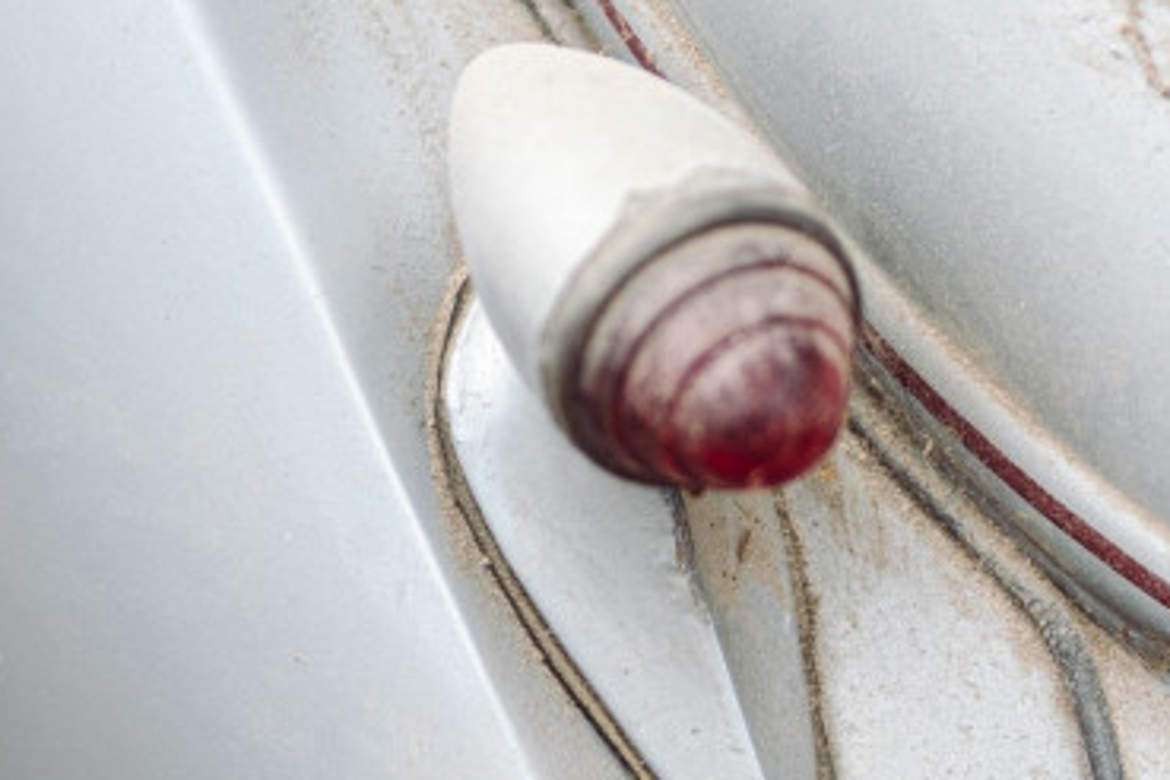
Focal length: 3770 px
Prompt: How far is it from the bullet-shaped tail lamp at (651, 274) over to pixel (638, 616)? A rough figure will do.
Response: 114 mm

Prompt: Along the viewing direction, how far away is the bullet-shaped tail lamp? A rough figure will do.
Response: 803 mm

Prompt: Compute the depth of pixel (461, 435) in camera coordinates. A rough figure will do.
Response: 890 mm

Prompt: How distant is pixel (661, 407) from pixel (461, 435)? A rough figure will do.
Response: 102 mm

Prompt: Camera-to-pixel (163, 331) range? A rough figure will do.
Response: 905 mm

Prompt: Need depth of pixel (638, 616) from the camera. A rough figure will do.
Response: 891 mm

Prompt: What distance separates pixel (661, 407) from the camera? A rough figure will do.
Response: 805 mm

